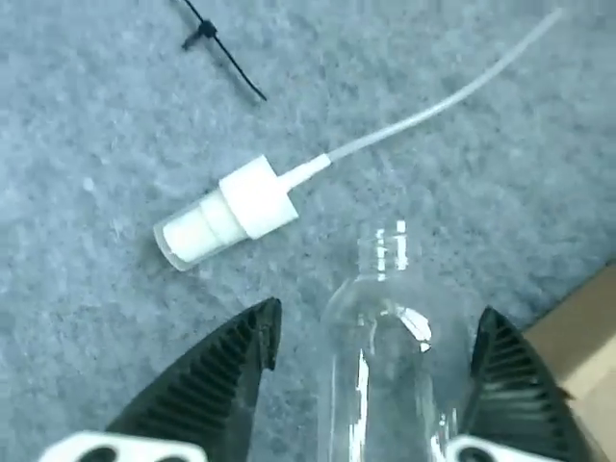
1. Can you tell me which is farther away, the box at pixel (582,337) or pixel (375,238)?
Pixel (375,238).
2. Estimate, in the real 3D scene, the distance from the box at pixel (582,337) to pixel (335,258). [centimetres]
Approximately 7.3 centimeters.
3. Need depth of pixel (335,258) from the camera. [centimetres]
Approximately 14.5 centimeters.
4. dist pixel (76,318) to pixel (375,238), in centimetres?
Approximately 10.2 centimeters.
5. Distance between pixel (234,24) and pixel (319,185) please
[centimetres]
Approximately 6.8 centimeters.
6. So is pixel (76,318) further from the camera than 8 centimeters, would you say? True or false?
True.
